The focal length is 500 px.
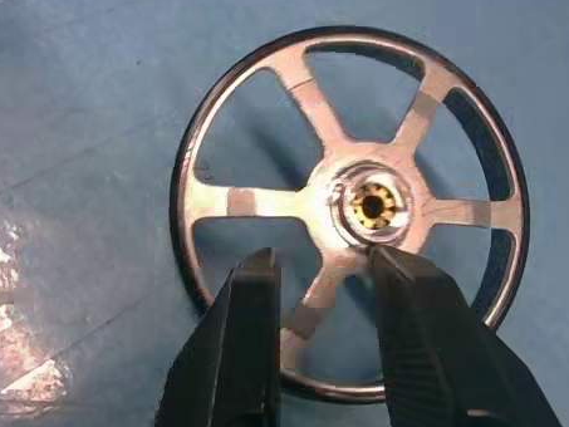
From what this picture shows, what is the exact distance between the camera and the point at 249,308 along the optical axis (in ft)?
0.25

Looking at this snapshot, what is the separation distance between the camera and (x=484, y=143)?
115 millimetres

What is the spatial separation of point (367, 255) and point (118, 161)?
0.07 m

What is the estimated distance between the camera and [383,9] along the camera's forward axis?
18.7cm

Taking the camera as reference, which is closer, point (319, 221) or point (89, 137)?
point (319, 221)

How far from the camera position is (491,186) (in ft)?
0.38

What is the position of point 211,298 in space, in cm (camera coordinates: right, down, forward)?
(-1.7, 2.0, 11.4)

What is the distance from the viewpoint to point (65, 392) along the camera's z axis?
10.5cm

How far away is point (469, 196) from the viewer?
16.3 centimetres

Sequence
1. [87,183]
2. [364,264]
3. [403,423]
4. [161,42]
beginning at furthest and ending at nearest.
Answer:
[161,42]
[87,183]
[364,264]
[403,423]

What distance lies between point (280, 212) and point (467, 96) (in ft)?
0.16

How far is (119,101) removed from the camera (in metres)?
0.13

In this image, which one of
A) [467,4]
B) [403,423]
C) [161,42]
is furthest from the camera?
[467,4]

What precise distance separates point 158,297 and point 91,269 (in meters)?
0.02

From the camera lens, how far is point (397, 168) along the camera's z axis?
4.17 inches

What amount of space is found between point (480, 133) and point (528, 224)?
2.3 centimetres

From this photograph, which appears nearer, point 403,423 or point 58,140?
point 403,423

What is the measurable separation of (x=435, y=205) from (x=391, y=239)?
0.01 meters

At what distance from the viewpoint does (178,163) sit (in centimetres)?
10.7

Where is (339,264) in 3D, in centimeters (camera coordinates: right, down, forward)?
(1.1, 1.1, 10.3)

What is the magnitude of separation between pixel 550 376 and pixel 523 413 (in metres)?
0.11

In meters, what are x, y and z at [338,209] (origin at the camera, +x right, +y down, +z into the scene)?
(0.011, -0.001, 0.103)
